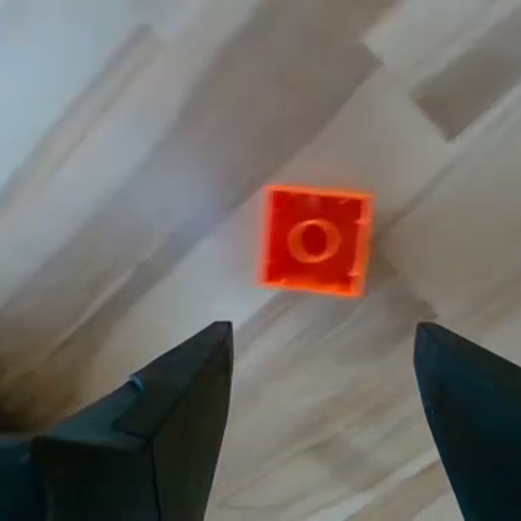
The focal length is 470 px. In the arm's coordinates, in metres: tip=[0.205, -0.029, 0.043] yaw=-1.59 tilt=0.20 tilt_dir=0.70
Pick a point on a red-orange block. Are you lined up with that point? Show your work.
Red-orange block: at (319, 219)
Where the gripper would land: (338, 302)
Error right in the picture ≈ -0.006 m
Error up in the picture ≈ 0.026 m
Picture right, in the arm's axes = (cos(yaw), sin(yaw)) = (cos(-1.59), sin(-1.59)) = (-0.019, -1.000)
Picture up, in the arm's axes = (-sin(yaw), cos(yaw)) = (1.000, -0.019)
Move = error right × picture right + error up × picture up = -0.006 × (-0.019, -1.000) + 0.026 × (1.000, -0.019) = (0.026, 0.006) m
New position = tip + move = (0.205, -0.029) + (0.026, 0.006) = (0.231, -0.023) m
Distance to move = √(0.026² + 0.006²) = 0.027 m
Lined up (within 0.02 m)? 0.027 ≥ 0.02, so no
